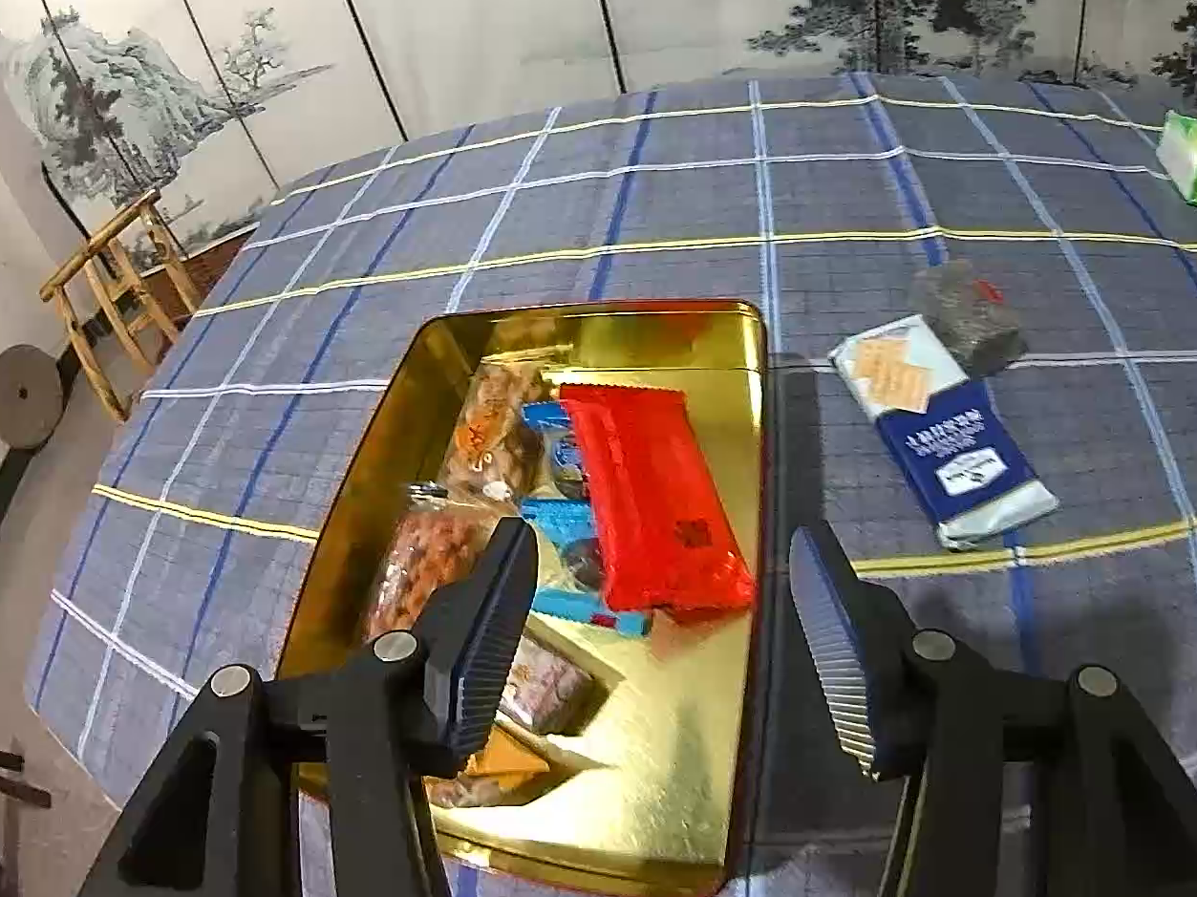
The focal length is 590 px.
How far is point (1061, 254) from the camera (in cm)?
33.2
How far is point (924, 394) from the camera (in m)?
0.268
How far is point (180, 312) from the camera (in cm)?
151.5
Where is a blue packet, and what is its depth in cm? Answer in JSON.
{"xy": [950, 445], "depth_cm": 24.7}
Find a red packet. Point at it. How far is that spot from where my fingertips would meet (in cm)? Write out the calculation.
Where the fingertips would meet: pixel (660, 531), depth ≈ 13.1 cm
Red packet: pixel (653, 498), depth ≈ 24.5 cm
Forward = object depth - fingertip depth = 24.5 - 13.1 = 11.4 cm
Right of the fingertips ≈ -0.3 cm
Down from the fingertips ≈ 1.6 cm
Straight-line distance = sqrt(forward^2 + right^2 + down^2) = sqrt(11.4^2 + (-0.3)^2 + 1.6^2) = 11.5 cm
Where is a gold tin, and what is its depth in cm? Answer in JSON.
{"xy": [744, 402], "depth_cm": 30.2}
